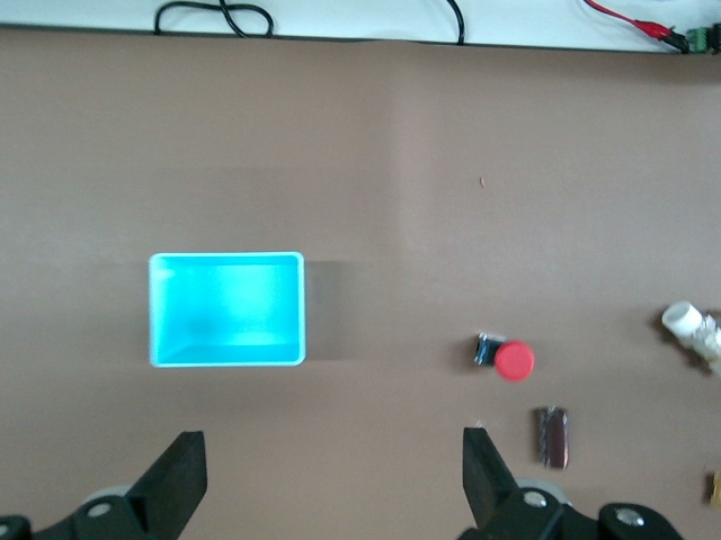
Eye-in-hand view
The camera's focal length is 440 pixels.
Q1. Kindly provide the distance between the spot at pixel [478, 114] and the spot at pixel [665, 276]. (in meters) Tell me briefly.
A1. ~0.287 metres

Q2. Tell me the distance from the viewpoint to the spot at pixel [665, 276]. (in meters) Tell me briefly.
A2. Approximately 0.502 metres.

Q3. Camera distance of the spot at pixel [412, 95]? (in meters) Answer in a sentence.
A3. It's roughly 0.494 metres from the lens.

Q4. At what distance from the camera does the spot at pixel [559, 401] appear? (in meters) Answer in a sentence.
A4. It's about 0.497 metres away.

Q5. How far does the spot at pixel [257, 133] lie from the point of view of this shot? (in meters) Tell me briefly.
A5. Maybe 0.488 metres.

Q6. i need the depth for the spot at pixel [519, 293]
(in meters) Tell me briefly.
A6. Depth: 0.496 metres.

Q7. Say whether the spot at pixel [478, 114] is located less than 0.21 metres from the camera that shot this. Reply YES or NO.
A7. NO

